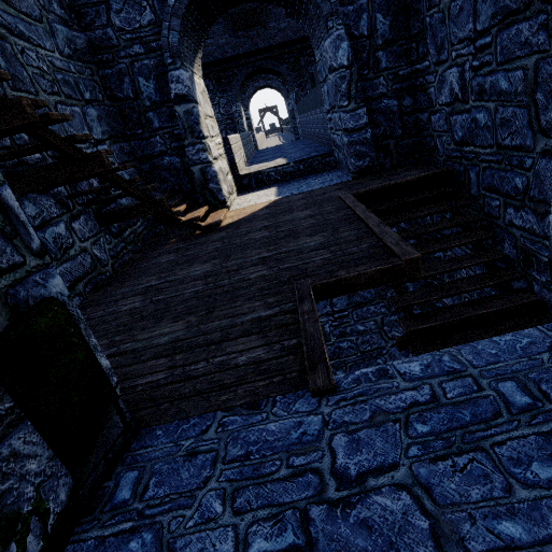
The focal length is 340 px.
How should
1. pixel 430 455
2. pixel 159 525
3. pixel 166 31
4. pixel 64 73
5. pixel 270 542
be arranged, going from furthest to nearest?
pixel 166 31 → pixel 64 73 → pixel 159 525 → pixel 430 455 → pixel 270 542

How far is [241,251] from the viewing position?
4827 mm

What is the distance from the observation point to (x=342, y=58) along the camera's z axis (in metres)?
6.35

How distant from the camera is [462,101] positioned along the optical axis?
527 cm

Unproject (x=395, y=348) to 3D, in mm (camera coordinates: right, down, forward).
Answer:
(3319, 1986, 9309)

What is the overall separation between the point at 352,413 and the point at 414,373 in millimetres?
450

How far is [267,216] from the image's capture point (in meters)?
6.28

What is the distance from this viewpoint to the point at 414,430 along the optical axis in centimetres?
163

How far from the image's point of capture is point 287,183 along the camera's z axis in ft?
29.8

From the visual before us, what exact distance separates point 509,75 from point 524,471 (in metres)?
4.73

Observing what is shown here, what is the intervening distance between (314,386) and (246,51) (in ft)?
59.5

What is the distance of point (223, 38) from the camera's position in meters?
16.0

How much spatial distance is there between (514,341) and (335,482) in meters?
1.34

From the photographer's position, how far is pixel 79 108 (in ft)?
18.9

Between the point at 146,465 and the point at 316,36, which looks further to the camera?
the point at 316,36

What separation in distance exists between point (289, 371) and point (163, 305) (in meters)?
2.06

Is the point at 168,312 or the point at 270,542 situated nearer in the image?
the point at 270,542

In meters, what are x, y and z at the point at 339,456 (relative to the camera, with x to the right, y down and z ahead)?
(0.31, 0.86, 1.63)

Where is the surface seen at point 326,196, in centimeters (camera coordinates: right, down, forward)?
(99, -154, 656)

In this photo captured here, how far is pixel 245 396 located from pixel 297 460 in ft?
1.90

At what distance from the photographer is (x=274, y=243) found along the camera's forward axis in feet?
15.6

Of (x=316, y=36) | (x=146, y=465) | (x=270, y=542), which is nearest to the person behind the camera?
(x=270, y=542)

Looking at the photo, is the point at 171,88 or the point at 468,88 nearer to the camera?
the point at 468,88
